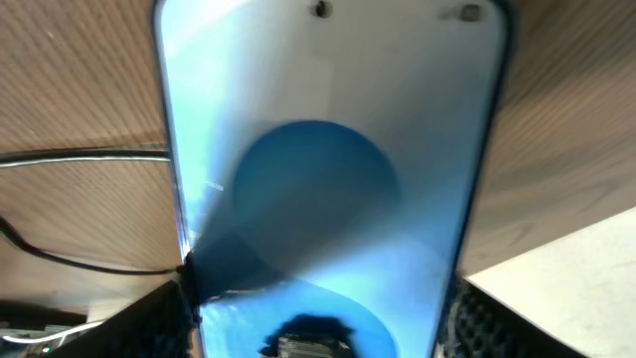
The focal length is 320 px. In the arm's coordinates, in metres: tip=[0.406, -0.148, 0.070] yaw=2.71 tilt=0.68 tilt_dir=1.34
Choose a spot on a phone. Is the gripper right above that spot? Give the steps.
Phone: pixel (332, 94)
Going straight down, the gripper lands at: (317, 293)
Offset right in the image ≈ 0.007 m
Offset up in the image ≈ 0.052 m
Image right, in the arm's axes = (cos(yaw), sin(yaw)) = (cos(2.71), sin(2.71)) = (-0.908, 0.418)
Image up, in the arm's axes = (-sin(yaw), cos(yaw)) = (-0.418, -0.908)
Move = offset right × image right + offset up × image up = 0.007 × (-0.908, 0.418) + 0.052 × (-0.418, -0.908) = (-0.028, -0.044) m
Goal = tip + move = (0.406, -0.148) + (-0.028, -0.044) = (0.378, -0.192) m
Distance to move = √((-0.028)² + (-0.044)²) = 0.052 m
Lined up (within 0.02 m)? 0.052 ≥ 0.02, so no
